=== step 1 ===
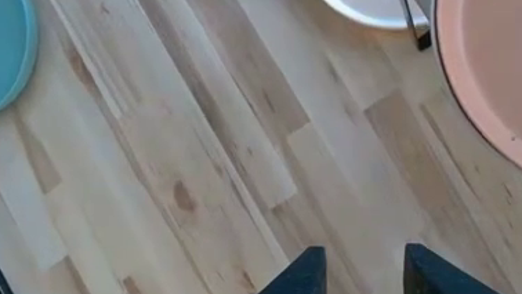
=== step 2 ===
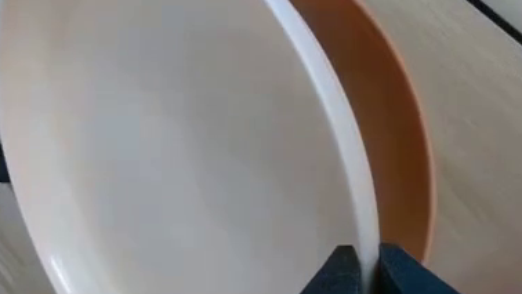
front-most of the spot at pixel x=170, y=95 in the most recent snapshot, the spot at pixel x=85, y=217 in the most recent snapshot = the spot at pixel x=170, y=95 in the most recent snapshot
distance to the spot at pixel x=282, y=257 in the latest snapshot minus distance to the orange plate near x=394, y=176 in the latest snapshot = -4 centimeters
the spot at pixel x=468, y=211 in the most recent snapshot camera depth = 16 centimeters
